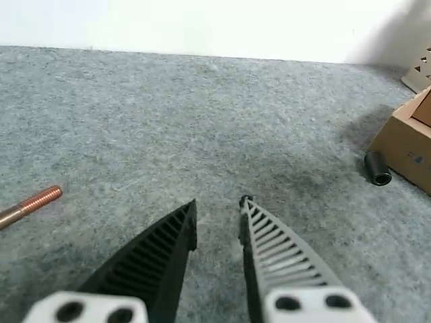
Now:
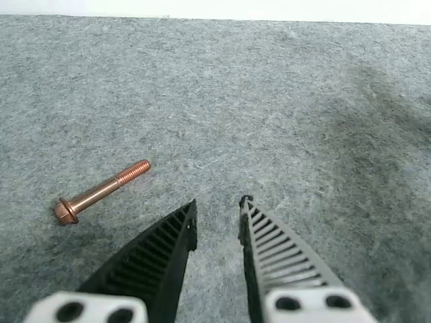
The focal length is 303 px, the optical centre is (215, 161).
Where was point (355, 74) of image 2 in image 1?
[272, 102]
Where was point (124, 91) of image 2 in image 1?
[38, 117]
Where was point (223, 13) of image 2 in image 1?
[148, 46]
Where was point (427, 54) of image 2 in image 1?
[331, 86]
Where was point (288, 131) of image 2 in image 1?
[210, 153]
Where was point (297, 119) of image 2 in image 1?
[219, 142]
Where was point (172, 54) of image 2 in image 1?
[93, 83]
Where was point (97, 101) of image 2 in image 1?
[5, 128]
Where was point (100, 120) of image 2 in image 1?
[6, 147]
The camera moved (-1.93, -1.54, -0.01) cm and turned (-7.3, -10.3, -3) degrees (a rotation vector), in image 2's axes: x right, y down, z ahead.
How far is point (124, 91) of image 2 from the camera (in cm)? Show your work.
Match in image 1: (38, 117)
Lens distortion: small
Corrected for the turn = (38, 117) rotated by (7.3, 10.3, 3) degrees = (104, 74)
Shift in x = 104 − 124 = -20 px
Pixels from centre = 104 − 215 = -111 px
Depth = (focal length × move right − pixels from centre × move ahead) / shift = (303 × (-1.93) − (-111) × (-0.01)) / (-20) = (-584.79 − 1.11) / (-20) = -585.9 / (-20) = 29.3 cm
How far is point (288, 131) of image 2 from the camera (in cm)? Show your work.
Match in image 1: (210, 153)
Lens distortion: small
Corrected for the turn = (210, 153) rotated by (7.3, 10.3, 3) degrees = (267, 115)
Shift in x = 267 − 288 = -21 px
Pixels from centre = 267 − 215 = 52 px
Depth = (focal length × move right − pixels from centre × move ahead) / shift = (303 × (-1.93) − 52 × (-0.01)) / (-21) = (-584.79 − (-0.52)) / (-21) = -584.27 / (-21) = 27.8 cm
